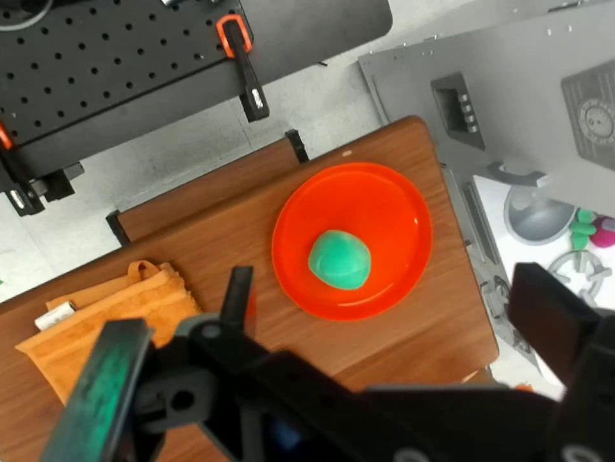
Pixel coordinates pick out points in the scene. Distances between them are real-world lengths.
Q: distance between pixel [295, 24] and pixel [306, 103]?
About 29.4 inches
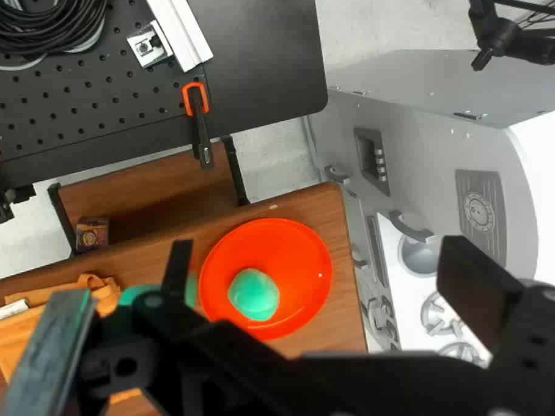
Q: distance between pixel [112, 314] and pixel [524, 157]?
About 20.5 inches
